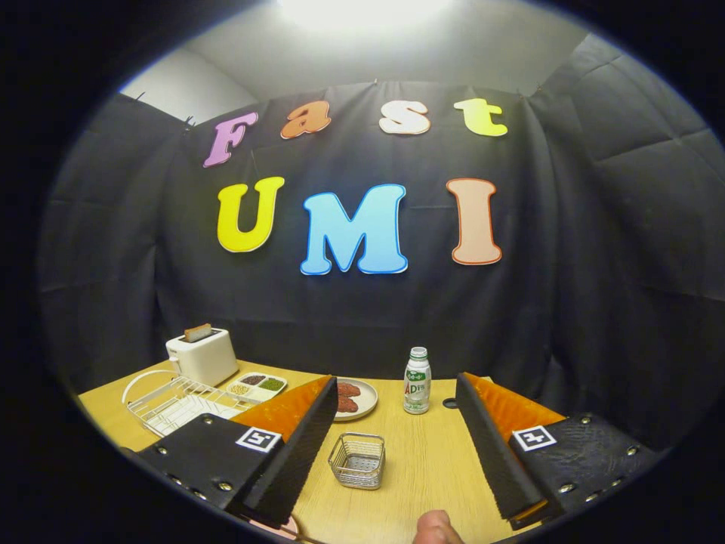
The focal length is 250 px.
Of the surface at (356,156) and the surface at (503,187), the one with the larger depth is the surface at (356,156).
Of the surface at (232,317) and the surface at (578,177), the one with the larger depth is the surface at (232,317).
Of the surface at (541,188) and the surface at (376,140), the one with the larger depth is the surface at (376,140).
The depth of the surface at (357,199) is 72.2 cm.
